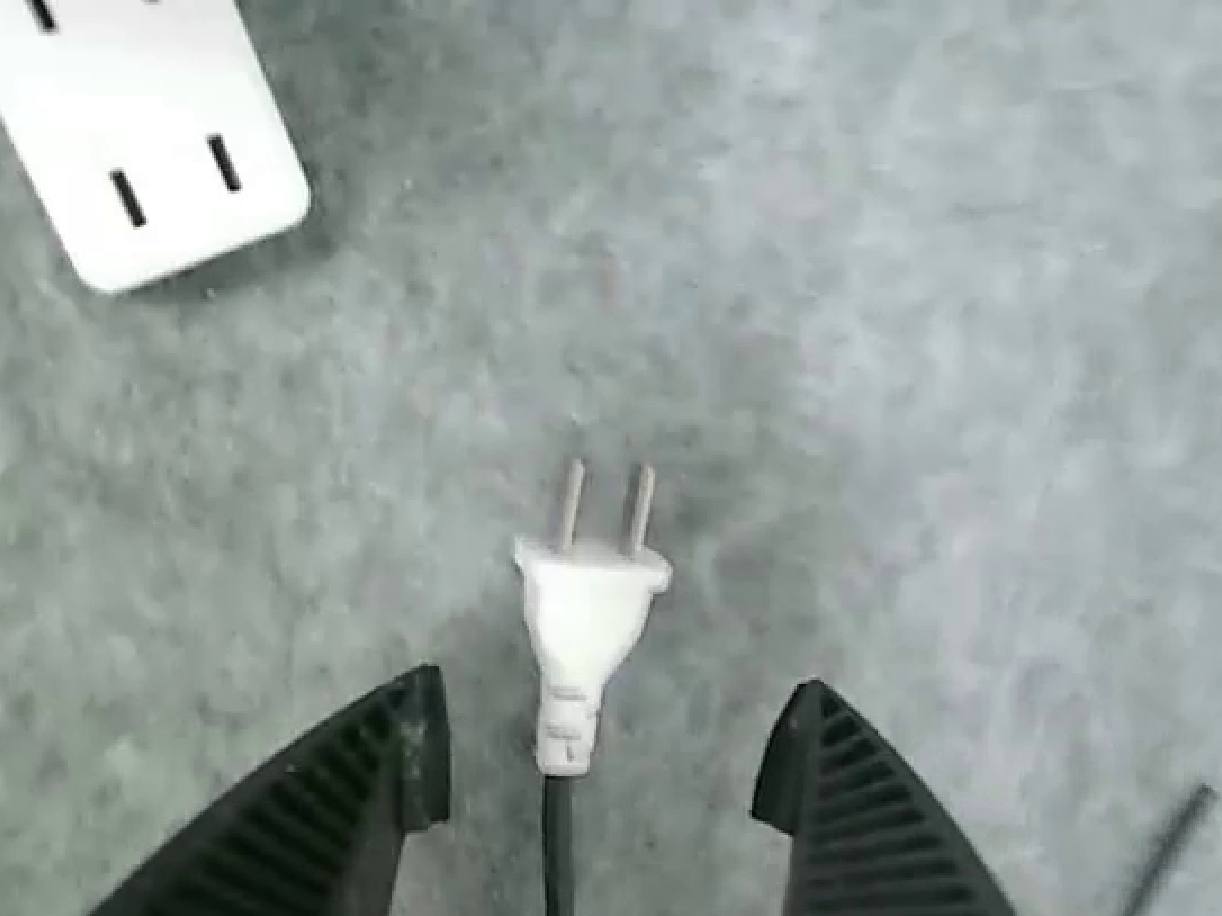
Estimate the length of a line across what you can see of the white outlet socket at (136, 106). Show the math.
True size ≈ 2.9 cm
Endpoints: (19, 154), (256, 58)
Size in pixels = √((256 − 19)² + (154 − 58)²) = 256 px
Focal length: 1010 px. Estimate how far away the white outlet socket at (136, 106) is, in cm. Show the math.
Distance from the camera = focal length × true size ÷ size in pixels = 1010 × 2.9 ÷ 256 = 11.4 cm
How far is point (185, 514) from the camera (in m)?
0.148
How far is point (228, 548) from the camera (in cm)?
15.1
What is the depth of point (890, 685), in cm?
20.1
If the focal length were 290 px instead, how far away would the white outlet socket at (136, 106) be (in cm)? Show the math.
Distance from the camera = focal length × true size ÷ size in pixels = 290 × 2.9 ÷ 256 = 3.3 cm
